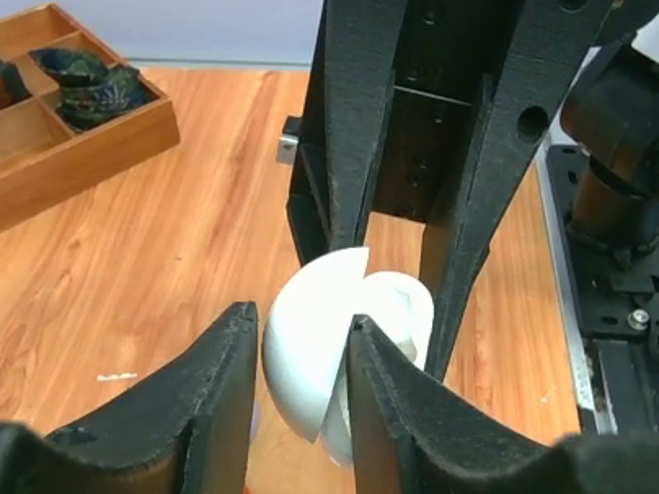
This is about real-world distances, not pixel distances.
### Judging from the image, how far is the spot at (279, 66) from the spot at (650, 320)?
0.494 m

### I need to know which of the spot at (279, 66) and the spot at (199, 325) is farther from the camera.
the spot at (279, 66)

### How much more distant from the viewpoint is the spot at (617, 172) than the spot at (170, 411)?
0.320 m

